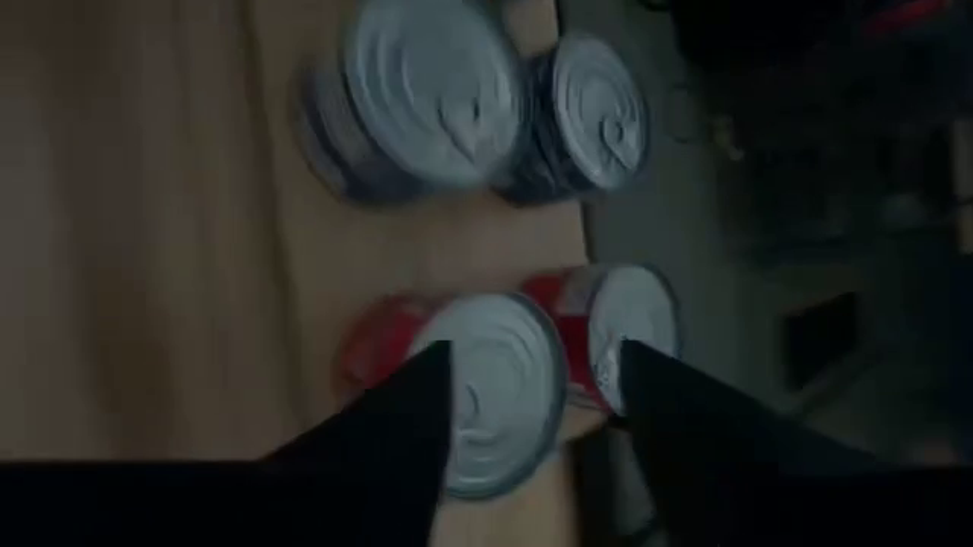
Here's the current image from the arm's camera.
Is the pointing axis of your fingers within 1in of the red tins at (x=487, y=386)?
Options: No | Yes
No
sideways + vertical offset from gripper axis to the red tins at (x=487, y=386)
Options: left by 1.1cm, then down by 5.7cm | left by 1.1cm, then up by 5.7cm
left by 1.1cm, then down by 5.7cm
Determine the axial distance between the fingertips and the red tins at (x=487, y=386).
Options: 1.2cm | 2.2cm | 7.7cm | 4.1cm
7.7cm
